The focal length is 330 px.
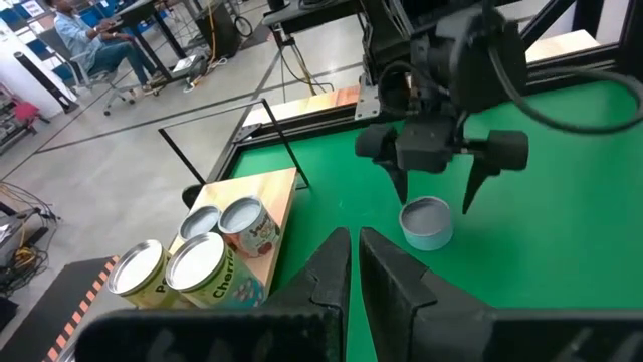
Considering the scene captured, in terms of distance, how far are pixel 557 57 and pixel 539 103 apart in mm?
118

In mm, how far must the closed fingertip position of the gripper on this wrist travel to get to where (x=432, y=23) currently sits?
266

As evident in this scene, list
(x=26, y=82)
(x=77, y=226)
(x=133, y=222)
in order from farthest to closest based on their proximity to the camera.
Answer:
(x=26, y=82)
(x=77, y=226)
(x=133, y=222)

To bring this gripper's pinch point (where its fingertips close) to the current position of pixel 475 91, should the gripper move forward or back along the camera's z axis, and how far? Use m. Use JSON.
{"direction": "forward", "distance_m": 0.154}

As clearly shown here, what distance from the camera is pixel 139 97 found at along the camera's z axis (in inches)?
182.09

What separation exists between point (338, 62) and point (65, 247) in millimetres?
2745

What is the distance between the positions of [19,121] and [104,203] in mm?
3252

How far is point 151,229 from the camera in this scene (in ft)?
7.356

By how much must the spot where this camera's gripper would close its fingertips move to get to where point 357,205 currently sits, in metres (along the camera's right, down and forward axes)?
(0.041, 0.015, 0.403)

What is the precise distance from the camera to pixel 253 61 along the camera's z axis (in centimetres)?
401.3

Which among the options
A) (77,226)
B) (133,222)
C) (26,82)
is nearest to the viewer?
(133,222)

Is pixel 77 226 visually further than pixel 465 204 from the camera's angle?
Yes

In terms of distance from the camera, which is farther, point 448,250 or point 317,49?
point 317,49

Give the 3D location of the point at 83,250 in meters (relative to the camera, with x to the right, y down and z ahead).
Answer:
(-1.757, 0.488, 2.354)

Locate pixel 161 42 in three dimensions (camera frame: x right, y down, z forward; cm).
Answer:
(-235.0, -203.4, 465.1)

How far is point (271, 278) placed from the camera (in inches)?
16.68

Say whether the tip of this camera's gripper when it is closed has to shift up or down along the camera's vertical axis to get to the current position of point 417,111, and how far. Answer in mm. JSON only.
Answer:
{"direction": "up", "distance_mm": 99}

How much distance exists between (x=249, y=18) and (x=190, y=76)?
1.422m

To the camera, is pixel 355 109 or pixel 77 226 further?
pixel 77 226

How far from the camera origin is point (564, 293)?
0.329 meters

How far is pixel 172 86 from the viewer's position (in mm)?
4443

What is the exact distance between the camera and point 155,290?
13.65 inches

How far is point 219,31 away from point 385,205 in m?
4.669

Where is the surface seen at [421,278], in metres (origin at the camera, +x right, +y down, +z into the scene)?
(0.021, 0.020, 0.069)

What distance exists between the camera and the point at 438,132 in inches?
12.76

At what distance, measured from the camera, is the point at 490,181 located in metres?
0.457

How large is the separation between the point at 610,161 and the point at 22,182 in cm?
520.6
